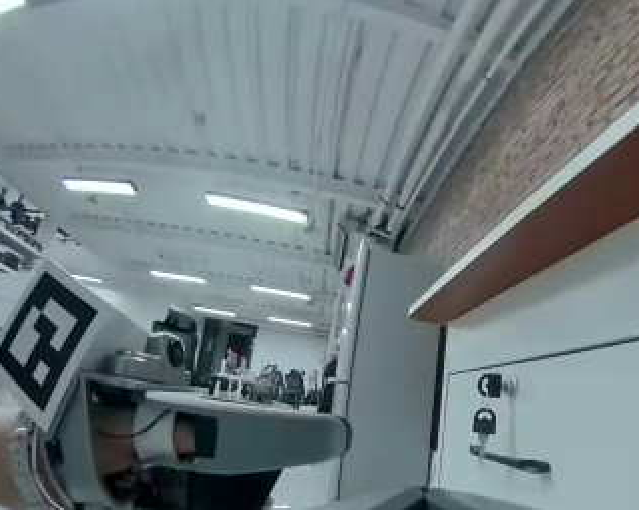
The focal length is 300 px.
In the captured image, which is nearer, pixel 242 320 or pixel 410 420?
pixel 410 420

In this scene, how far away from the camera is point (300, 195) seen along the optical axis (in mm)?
3904

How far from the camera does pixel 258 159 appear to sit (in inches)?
142.46

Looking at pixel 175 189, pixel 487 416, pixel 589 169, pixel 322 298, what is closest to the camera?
pixel 589 169

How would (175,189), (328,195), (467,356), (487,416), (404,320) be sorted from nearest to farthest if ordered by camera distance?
(487,416), (467,356), (404,320), (328,195), (175,189)

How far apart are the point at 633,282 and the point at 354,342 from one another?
157.4 centimetres

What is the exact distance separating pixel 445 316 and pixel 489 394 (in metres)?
0.181

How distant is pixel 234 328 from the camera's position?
5.636 m

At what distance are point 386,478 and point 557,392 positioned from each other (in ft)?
5.168

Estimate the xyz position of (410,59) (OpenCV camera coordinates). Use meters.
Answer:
(0.568, -1.496, 2.152)

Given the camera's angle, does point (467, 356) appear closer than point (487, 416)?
No

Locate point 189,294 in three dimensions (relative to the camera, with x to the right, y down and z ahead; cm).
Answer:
(-252.2, 66.5, 609.5)

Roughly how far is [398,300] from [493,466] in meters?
1.564

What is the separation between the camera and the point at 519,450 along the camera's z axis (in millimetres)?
175

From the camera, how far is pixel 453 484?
0.262 m

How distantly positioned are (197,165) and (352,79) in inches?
78.49

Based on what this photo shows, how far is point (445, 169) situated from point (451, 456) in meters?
2.640

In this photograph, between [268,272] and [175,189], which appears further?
[268,272]

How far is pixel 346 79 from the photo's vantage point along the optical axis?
8.122 feet

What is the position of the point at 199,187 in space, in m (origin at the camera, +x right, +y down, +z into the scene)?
(-1.519, -0.871, 4.113)

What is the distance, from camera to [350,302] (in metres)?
1.777

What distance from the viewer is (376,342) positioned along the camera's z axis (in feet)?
5.326

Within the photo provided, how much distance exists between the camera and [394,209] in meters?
3.174
